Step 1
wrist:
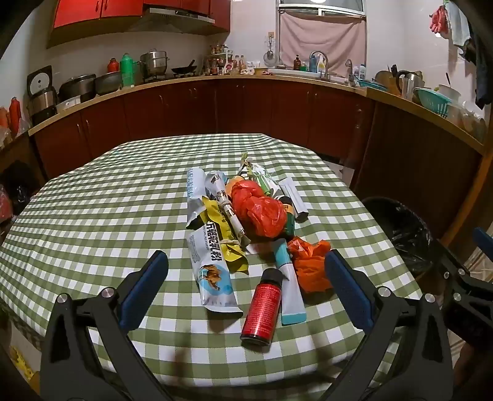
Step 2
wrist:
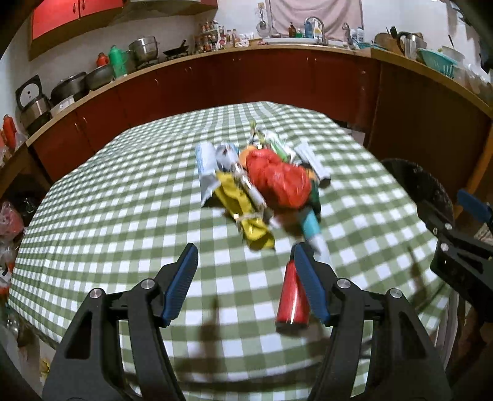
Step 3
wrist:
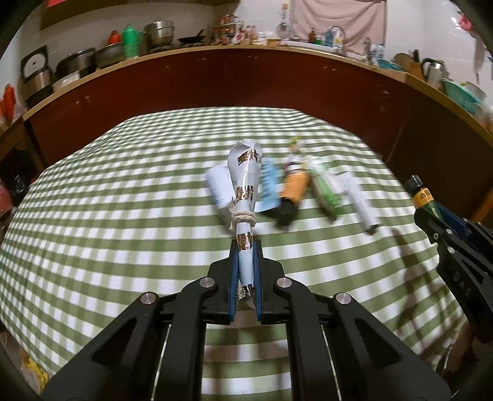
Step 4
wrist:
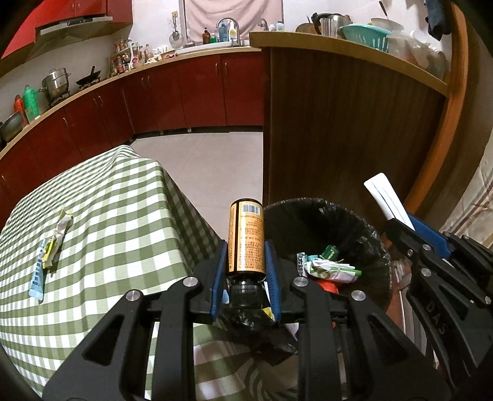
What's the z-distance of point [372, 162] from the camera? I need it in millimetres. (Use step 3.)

About 278 mm

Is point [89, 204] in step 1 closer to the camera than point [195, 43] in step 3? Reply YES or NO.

YES

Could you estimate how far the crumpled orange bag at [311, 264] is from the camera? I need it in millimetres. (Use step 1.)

About 153 mm

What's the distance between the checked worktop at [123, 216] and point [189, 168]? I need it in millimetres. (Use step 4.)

About 1166 mm

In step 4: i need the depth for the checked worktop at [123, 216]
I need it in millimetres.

About 186 mm

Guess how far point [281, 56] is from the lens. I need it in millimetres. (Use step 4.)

About 331 mm

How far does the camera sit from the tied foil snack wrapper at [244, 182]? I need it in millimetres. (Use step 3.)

About 121 mm

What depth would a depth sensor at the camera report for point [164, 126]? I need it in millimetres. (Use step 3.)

About 402 mm

